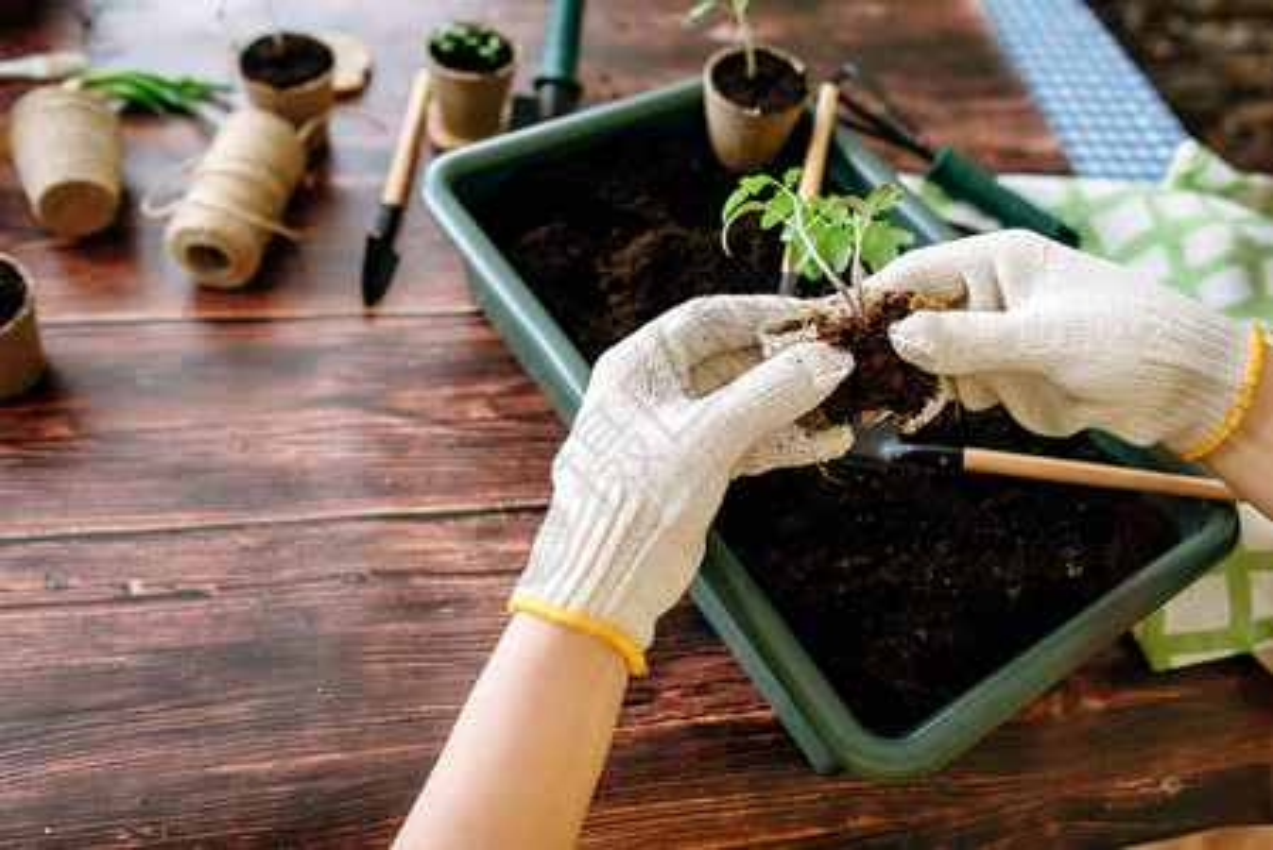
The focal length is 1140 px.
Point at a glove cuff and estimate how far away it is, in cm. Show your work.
Position in the image: (582, 627)
Edges: (514, 593), (645, 658)
Apparent size = sqrt((645 - 514)^2 + (658 - 593)^2) = 146 px
Physical size: about 6.5 cm
Depth = focal length * physical size / apparent size = 1140 * 6.5 / 146 = 50.8 cm
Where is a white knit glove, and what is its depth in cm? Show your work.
Position in the image: (1075, 344)
Edges: (868, 279), (1251, 395)
Apparent size = sqrt((1251 - 868)^2 + (395 - 279)^2) = 400 px
Physical size: about 19.4 cm
Depth = focal length * physical size / apparent size = 1140 * 19.4 / 400 = 55.3 cm
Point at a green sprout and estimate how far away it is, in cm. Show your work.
Position in the image: (823, 230)
Edges: (730, 196), (897, 253)
Apparent size = sqrt((897 - 730)^2 + (253 - 196)^2) = 176 px
Physical size: about 8.8 cm
Depth = focal length * physical size / apparent size = 1140 * 8.8 / 176 = 57.0 cm
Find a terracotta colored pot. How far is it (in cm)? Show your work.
Position in the image: (747, 123)
Edges: (732, 49), (755, 171)
Apparent size = sqrt((755 - 732)^2 + (171 - 49)^2) = 124 px
Physical size: about 7.6 cm
Depth = focal length * physical size / apparent size = 1140 * 7.6 / 124 = 69.9 cm
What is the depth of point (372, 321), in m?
0.740
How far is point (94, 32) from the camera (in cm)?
84.7
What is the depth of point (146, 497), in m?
0.658
